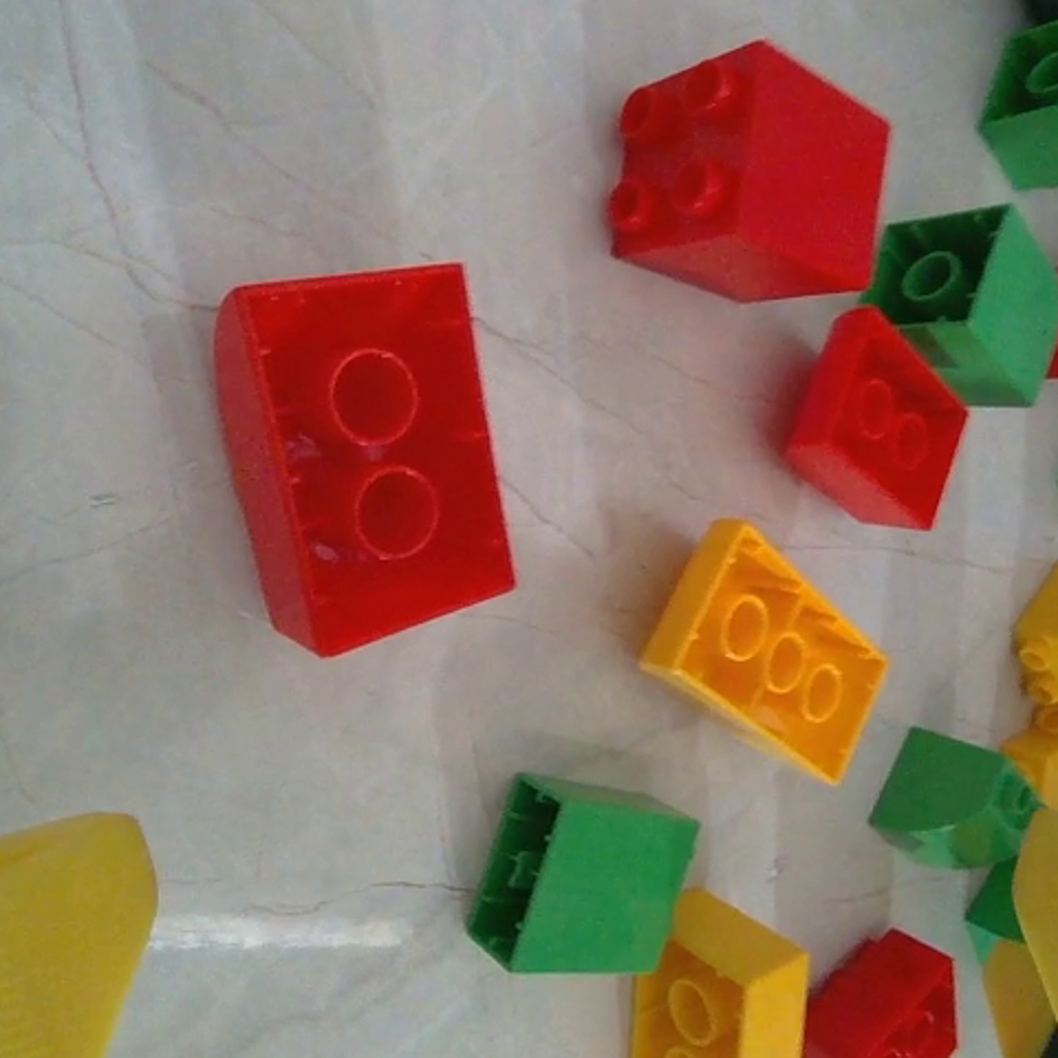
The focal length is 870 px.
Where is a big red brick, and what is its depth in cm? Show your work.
Location: (358, 452)
Endpoints: (331, 276), (390, 632)
Apparent span = √((390 - 331)² + (632 - 276)²) = 361 px
Physical span ≈ 4.7 cm
Depth = focal length × physical span / apparent span = 870 × 4.7 / 361 = 11.3 cm
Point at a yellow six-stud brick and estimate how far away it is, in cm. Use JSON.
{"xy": [765, 649], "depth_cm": 17.3}
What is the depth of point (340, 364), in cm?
11.1
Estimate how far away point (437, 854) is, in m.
0.155
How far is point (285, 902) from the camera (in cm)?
13.8
